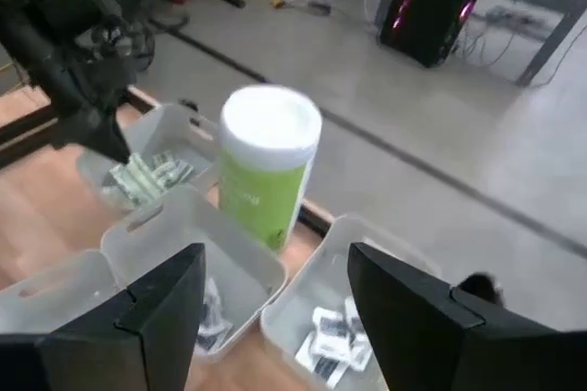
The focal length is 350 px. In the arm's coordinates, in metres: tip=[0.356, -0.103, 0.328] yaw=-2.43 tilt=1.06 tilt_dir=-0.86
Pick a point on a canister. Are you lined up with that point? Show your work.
Canister: at (267, 163)
Spot straight below the gripper: below the picture
Offset right in the picture ≈ 0.007 m
Offset up in the picture ≈ 0.188 m
Picture right, in the arm's axes = (cos(yaw), sin(yaw)) = (cos(-2.43), sin(-2.43)) = (-0.757, -0.653)
Picture up, in the arm's axes = (-sin(yaw), cos(yaw)) = (0.653, -0.757)
Move = offset right × picture right + offset up × picture up = 0.007 × (-0.757, -0.653) + 0.188 × (0.653, -0.757) = (0.117, -0.147) m
New position = tip + move = (0.356, -0.103) + (0.117, -0.147) = (0.473, -0.250) m
Length of the move = √(0.117² + (-0.147)²) = 0.188 m
Lined up (within 0.02 m)? 0.188 ≥ 0.02, so no
